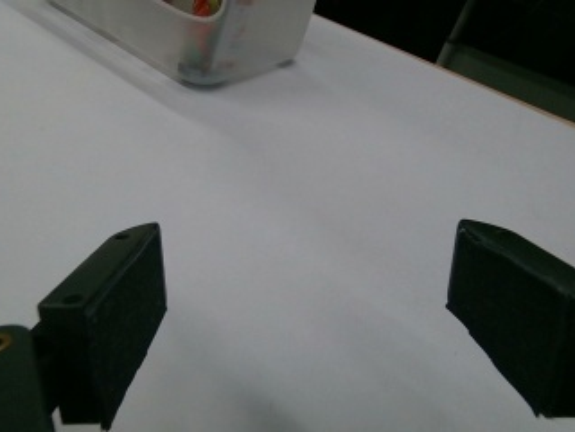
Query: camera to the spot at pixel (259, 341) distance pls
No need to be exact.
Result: 15 cm
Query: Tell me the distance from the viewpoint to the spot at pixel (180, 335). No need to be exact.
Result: 14 cm
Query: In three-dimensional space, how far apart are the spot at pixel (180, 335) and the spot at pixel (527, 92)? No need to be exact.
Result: 174 cm
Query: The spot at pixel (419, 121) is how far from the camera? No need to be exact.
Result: 32 cm
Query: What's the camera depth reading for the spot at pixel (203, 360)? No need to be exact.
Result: 14 cm
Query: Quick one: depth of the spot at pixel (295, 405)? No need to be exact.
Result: 13 cm
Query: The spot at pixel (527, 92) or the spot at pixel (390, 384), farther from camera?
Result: The spot at pixel (527, 92)
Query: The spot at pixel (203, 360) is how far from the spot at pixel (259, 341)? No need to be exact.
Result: 2 cm
